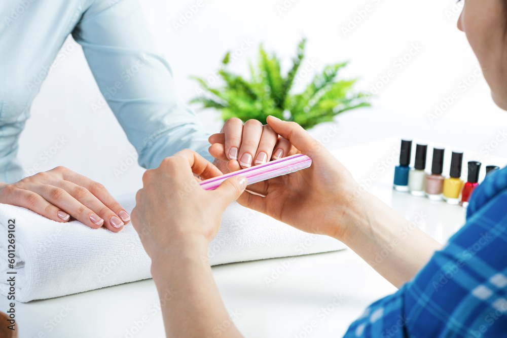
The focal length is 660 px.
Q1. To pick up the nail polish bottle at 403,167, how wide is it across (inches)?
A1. 1.0 inches

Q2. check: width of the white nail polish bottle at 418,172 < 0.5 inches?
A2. nope

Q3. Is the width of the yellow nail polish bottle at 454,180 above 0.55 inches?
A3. yep

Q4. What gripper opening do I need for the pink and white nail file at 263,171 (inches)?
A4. 0.7 inches

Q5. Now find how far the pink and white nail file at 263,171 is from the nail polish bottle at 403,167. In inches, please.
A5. 14.8 inches

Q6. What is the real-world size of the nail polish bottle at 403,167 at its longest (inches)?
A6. 3.3 inches

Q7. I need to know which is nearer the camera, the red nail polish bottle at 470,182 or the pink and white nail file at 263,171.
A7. the pink and white nail file

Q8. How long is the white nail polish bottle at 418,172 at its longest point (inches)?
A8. 3.2 inches

